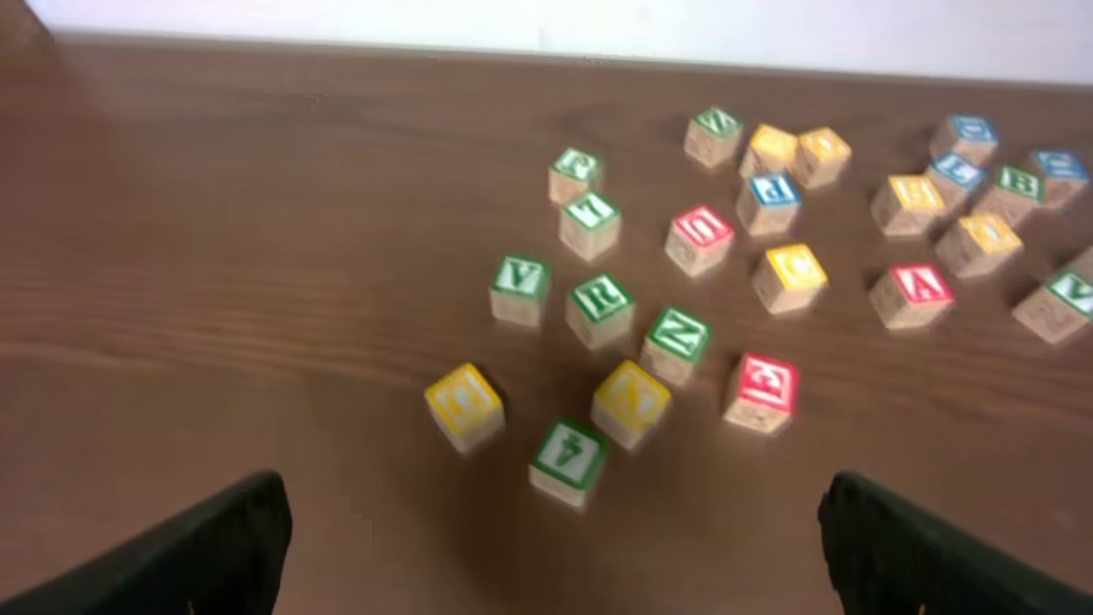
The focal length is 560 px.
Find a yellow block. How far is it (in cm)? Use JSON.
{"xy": [794, 263], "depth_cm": 34.8}
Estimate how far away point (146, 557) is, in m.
0.065
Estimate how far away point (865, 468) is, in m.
0.305
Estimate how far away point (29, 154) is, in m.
0.437
